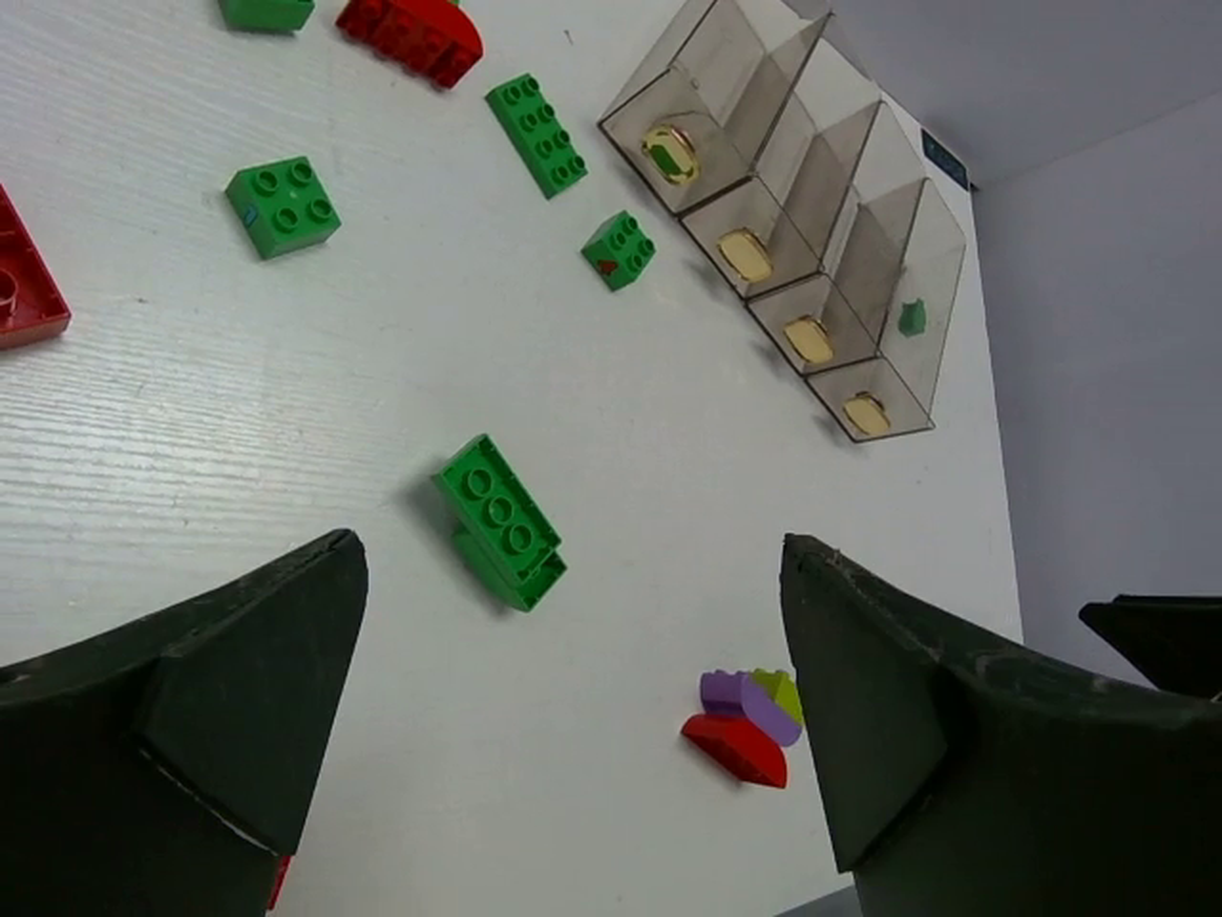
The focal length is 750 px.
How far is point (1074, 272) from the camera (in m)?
0.813
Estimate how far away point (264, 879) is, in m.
0.107
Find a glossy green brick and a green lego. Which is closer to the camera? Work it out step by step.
Glossy green brick: at (489, 501), depth: about 33.4 cm
Green lego: at (524, 113), depth: about 40.7 cm
Depths: 33.4 < 40.7
Closer: glossy green brick
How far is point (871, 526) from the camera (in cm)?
59.7
